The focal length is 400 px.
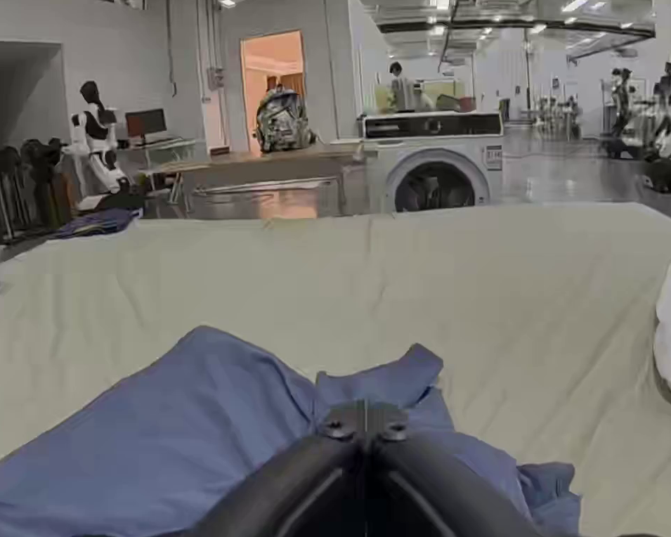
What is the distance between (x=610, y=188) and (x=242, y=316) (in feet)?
15.001

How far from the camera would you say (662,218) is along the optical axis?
0.850 m

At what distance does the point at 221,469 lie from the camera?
35.8 centimetres

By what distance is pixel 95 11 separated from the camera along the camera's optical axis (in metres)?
4.325

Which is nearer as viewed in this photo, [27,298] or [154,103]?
[27,298]

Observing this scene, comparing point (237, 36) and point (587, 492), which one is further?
point (237, 36)

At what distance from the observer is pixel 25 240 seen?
3.876 meters

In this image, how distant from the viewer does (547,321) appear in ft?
1.704

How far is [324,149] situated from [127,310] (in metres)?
1.079

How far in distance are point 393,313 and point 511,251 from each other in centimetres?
33.9

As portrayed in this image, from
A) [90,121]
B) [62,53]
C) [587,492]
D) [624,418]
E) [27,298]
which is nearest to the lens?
[587,492]

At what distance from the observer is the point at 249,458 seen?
37.1 cm

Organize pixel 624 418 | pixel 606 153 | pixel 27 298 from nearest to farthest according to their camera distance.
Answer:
pixel 624 418, pixel 27 298, pixel 606 153

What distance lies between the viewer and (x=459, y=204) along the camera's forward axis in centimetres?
166.7

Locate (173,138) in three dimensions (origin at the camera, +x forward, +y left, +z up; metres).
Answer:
(6.060, 2.728, 2.101)

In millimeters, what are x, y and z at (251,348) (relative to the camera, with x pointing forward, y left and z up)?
(551, 119, -114)

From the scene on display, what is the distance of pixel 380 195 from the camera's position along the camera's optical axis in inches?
66.80

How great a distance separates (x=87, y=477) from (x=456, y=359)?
0.449 meters

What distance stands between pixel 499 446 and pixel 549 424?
6.1 cm

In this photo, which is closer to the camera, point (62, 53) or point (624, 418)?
point (624, 418)

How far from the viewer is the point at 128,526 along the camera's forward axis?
28.5 centimetres

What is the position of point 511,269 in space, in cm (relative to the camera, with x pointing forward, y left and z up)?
(69.8, -32.8, -0.6)

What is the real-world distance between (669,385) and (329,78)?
6667 mm
